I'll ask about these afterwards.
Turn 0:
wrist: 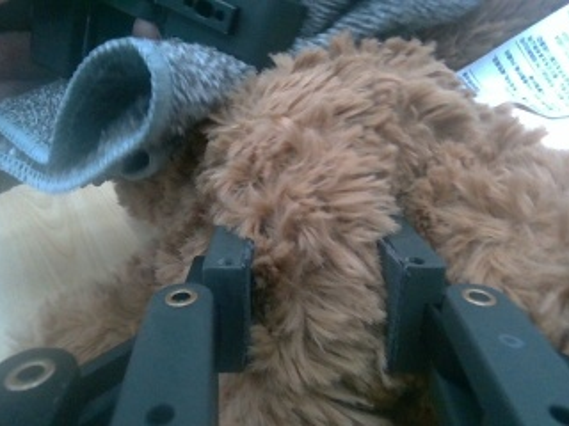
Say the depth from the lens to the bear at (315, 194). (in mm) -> Its depth is about 88 millimetres.
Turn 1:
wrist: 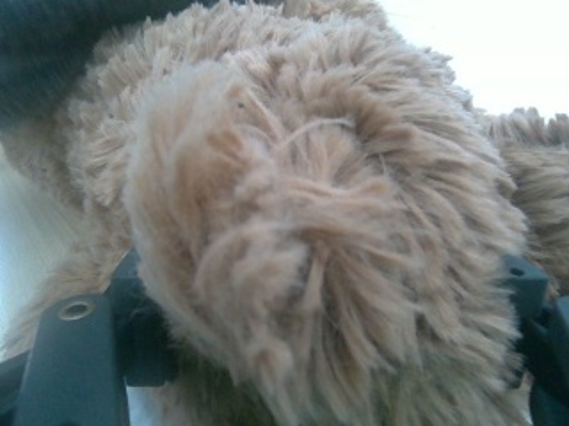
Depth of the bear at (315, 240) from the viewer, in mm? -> Looks like 70 millimetres.
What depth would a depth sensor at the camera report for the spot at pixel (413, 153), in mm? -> Around 76 millimetres.
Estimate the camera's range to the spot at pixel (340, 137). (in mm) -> Around 77 millimetres.
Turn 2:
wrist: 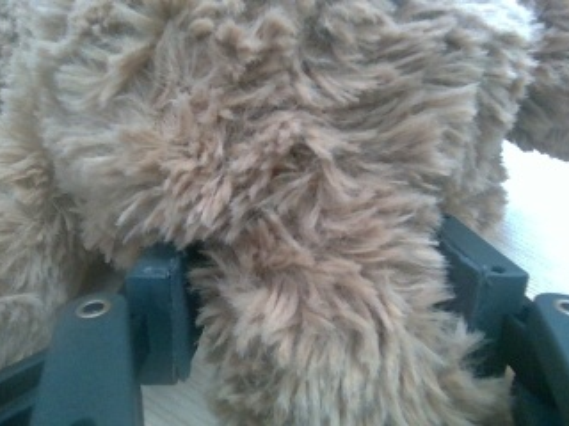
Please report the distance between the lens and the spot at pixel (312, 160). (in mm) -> 73 millimetres, roughly.
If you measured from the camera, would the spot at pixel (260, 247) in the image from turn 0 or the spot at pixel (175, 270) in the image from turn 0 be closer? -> Going with the spot at pixel (260, 247) in the image from turn 0.
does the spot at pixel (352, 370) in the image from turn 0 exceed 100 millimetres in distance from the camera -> no
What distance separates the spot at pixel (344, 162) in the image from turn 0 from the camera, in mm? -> I'd say 90 millimetres.
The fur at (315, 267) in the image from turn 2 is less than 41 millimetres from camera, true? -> no
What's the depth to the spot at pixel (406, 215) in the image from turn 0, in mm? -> Looks like 98 millimetres.
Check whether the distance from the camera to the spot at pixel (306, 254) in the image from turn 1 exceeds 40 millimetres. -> yes
